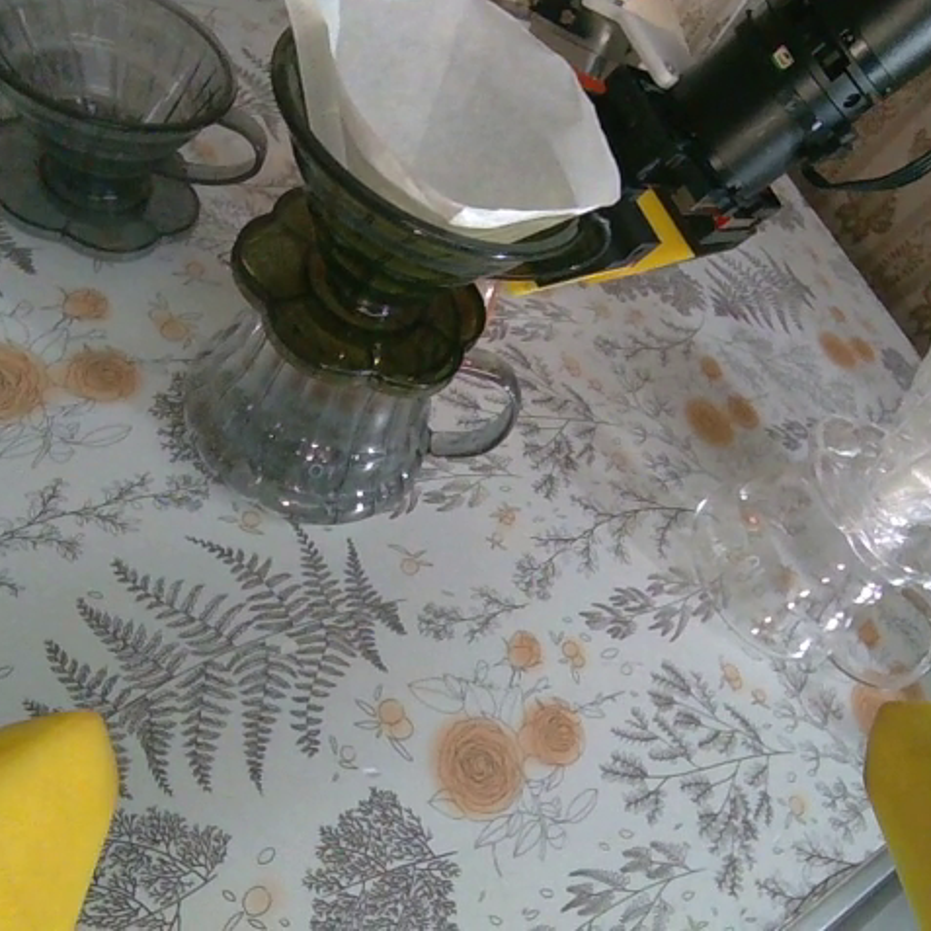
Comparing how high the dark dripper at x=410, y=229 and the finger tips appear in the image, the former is higher.
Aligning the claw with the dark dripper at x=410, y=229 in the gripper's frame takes 19 millimeters to the left and 40 millimeters up.
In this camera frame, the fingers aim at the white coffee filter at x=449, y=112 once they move up.
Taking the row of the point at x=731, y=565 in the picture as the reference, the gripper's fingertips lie below it.
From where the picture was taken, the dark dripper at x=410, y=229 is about 202 millimeters away.
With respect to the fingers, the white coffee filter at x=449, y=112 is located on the left.
